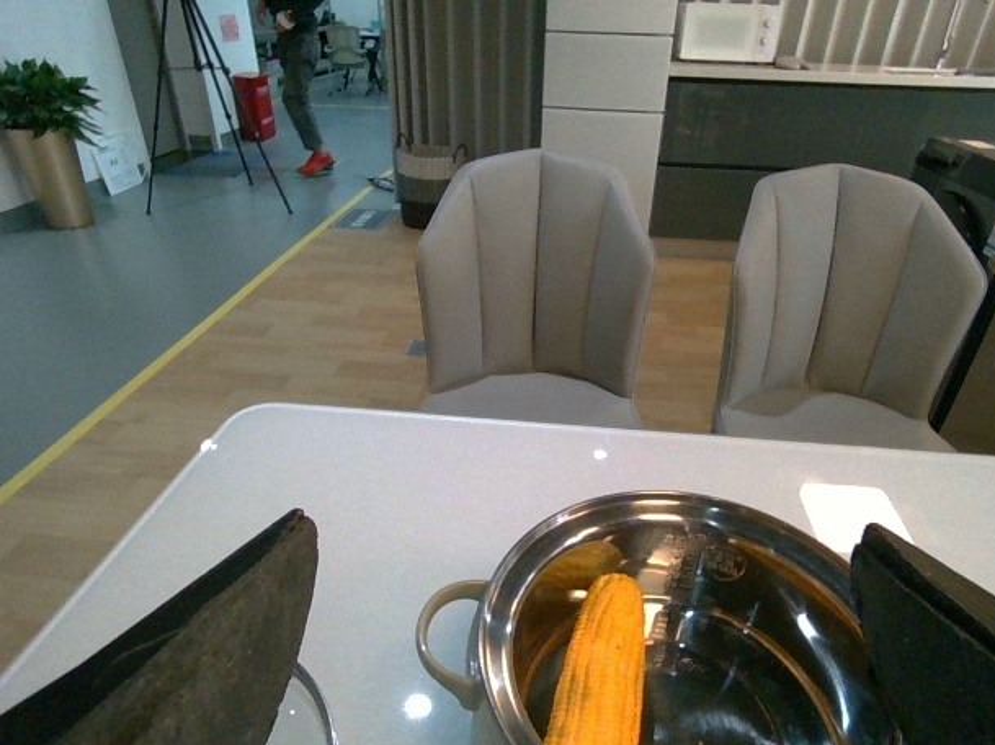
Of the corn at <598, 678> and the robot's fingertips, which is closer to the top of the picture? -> the robot's fingertips
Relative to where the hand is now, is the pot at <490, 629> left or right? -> left
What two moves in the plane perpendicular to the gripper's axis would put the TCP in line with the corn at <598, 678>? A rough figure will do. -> right: 3 cm, then down: 24 cm
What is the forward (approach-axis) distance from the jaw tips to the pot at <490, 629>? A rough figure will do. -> about 17 cm
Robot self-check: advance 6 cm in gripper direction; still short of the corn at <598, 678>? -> yes
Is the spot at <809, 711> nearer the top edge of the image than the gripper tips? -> no
